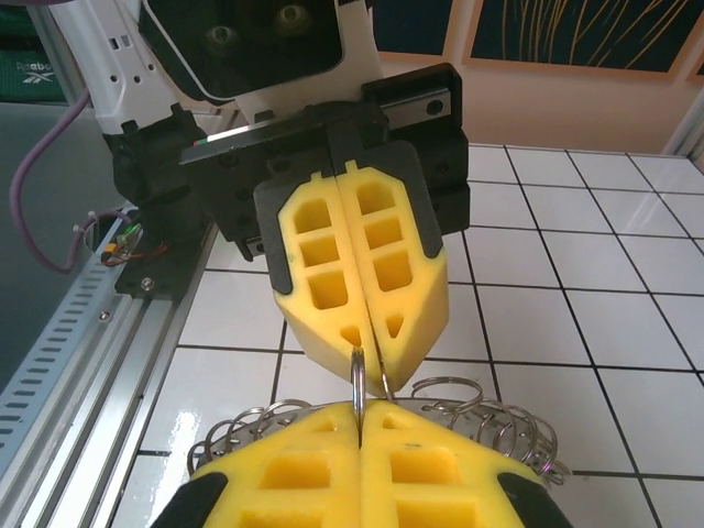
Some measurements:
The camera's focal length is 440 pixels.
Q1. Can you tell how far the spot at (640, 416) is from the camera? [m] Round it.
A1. 0.38 meters

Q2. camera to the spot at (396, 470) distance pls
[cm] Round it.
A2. 7 centimeters

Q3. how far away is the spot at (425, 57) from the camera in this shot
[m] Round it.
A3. 0.66 meters

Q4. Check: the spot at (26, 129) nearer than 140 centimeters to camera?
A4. yes

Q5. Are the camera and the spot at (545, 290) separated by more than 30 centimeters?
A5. yes

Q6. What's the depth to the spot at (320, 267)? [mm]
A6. 124 millimeters

